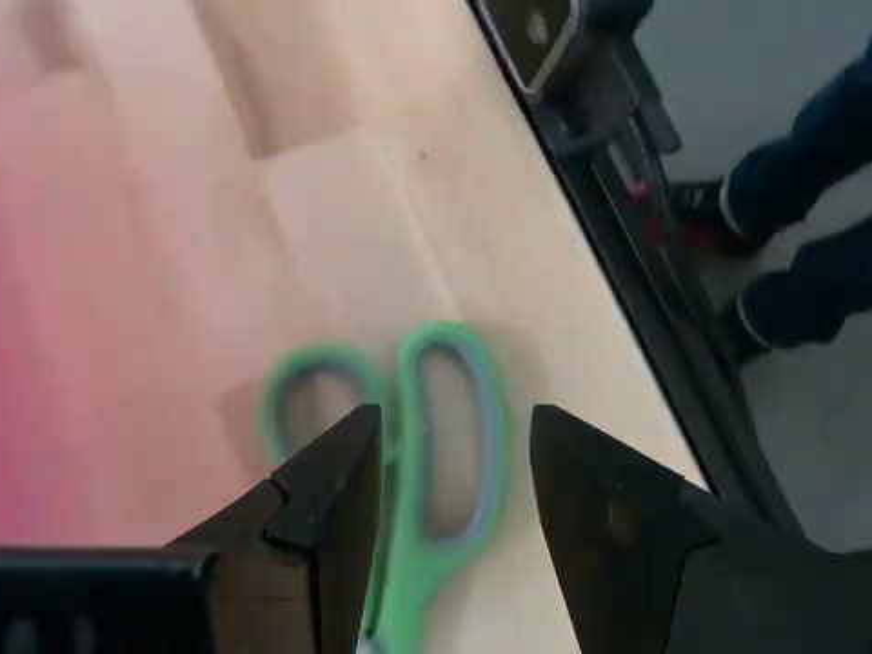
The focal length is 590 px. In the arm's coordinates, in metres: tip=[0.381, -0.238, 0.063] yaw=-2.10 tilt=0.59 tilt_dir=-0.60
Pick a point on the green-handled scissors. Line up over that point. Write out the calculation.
Green-handled scissors: at (436, 427)
Where the gripper would land: (432, 451)
Offset right in the picture ≈ 0.002 m
Offset up in the picture ≈ 0.007 m
Picture right, in the arm's axes = (cos(yaw), sin(yaw)) = (cos(-2.10), sin(-2.10)) = (-0.505, -0.863)
Picture up, in the arm's axes = (-sin(yaw), cos(yaw)) = (0.863, -0.505)
Move = offset right * picture right + offset up * picture up = 0.002 * (-0.505, -0.863) + 0.007 * (0.863, -0.505) = (0.005, -0.005) m
Goal = tip + move = (0.381, -0.238) + (0.005, -0.005) = (0.386, -0.243) m
Distance to move = sqrt(0.005^2 + (-0.005)^2) = 0.007 m
Lined up before the move (within 0.02 m)? 0.007 < 0.02, so yes
